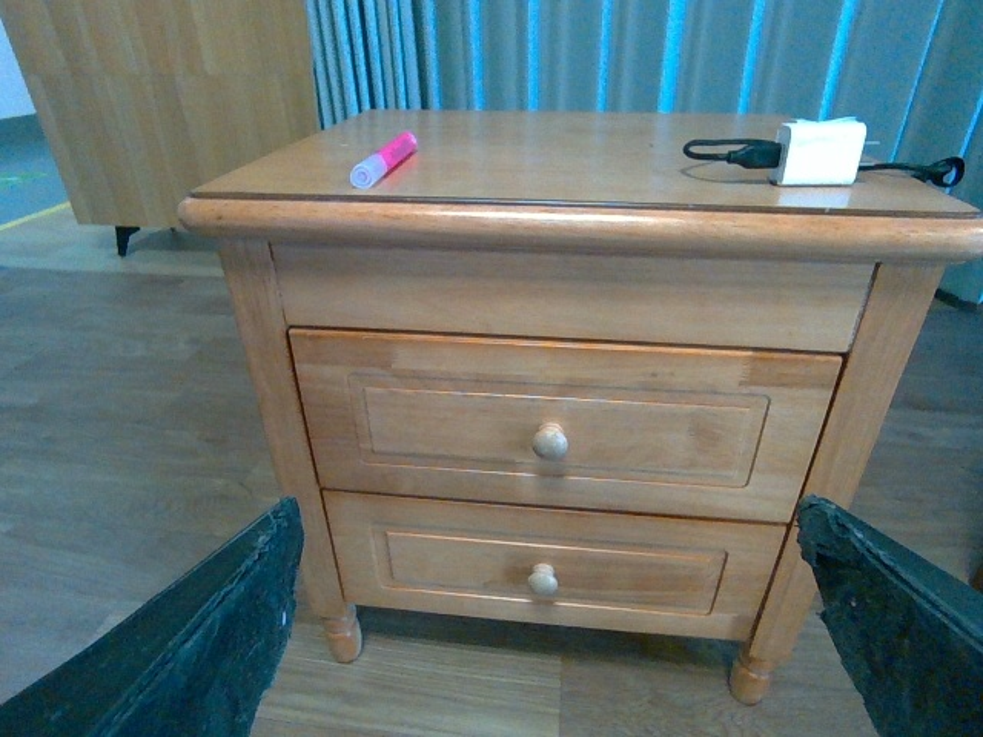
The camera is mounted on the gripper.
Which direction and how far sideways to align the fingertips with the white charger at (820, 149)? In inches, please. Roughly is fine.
right: 7
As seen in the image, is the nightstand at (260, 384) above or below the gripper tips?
above
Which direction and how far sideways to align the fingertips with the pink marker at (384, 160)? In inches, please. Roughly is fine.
left: 3
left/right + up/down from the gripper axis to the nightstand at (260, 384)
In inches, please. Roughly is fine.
left: 7, down: 6
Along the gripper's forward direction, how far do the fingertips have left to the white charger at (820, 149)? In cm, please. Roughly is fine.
31
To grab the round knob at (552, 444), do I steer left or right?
right
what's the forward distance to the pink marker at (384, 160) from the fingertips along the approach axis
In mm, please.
342
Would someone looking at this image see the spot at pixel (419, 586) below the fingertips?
yes
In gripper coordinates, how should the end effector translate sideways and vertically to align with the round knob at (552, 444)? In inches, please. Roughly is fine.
right: 1, down: 7
